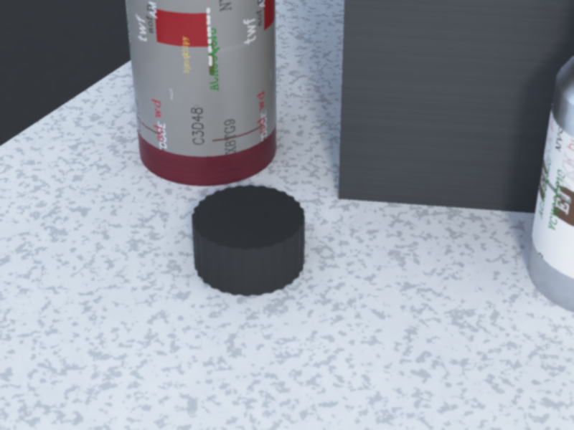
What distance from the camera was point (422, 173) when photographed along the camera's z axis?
0.452 m

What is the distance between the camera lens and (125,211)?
1.499ft

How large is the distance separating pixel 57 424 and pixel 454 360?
0.135 metres

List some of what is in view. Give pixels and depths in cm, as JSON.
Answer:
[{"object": "cap", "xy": [248, 240], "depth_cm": 40.4}]

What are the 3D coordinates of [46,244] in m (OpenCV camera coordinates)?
(-0.095, 0.012, 0.438)

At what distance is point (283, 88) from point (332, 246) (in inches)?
5.20

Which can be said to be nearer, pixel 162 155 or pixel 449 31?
pixel 449 31

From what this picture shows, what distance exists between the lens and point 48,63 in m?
2.208

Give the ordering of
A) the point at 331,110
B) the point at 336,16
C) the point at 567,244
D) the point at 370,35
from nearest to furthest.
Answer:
the point at 567,244 → the point at 370,35 → the point at 331,110 → the point at 336,16

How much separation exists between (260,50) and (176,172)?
0.064 m

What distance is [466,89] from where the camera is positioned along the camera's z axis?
1.404ft

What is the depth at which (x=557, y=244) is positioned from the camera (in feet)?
1.296

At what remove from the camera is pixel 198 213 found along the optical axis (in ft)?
1.371

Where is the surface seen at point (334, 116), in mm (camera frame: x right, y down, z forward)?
(22, -46, 522)

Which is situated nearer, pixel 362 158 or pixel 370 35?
pixel 370 35

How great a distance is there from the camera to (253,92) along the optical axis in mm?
457

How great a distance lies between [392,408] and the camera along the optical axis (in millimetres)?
364
